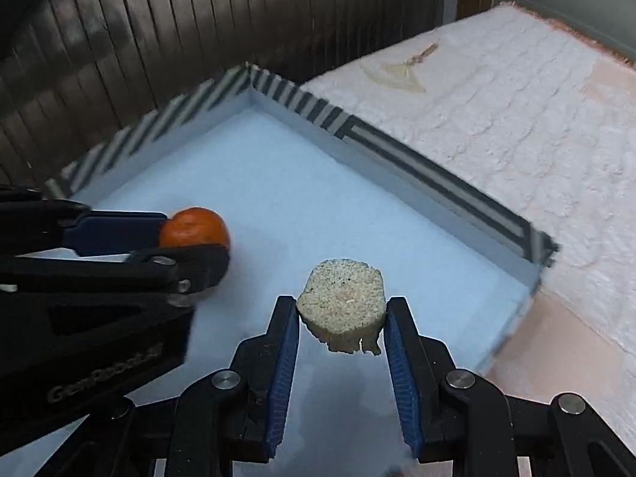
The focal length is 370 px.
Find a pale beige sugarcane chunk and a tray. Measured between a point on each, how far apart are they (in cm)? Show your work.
Pale beige sugarcane chunk: at (342, 307), depth ≈ 11.3 cm
Tray: at (428, 182), depth ≈ 18.1 cm
Difference in the image plane ≈ 6.3 cm
Depth difference = 18.1 − 11.3 = 6.8 cm
Total distance = √(difference in the image plane² + depth difference²) = √(6.3² + 6.8²) = 9.3 cm
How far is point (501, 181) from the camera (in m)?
0.212
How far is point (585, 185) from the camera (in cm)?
21.1
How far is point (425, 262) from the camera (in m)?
0.175
